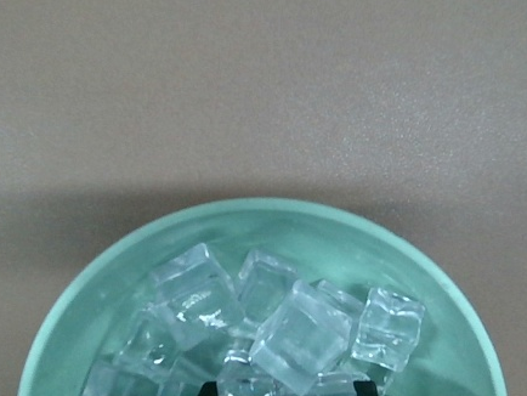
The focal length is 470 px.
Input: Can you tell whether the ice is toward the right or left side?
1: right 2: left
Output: 1
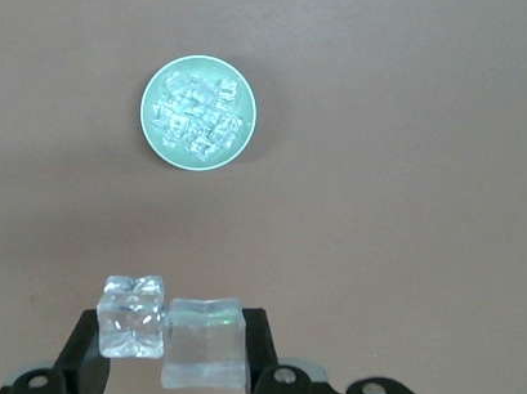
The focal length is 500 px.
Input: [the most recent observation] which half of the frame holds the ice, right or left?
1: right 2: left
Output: 2
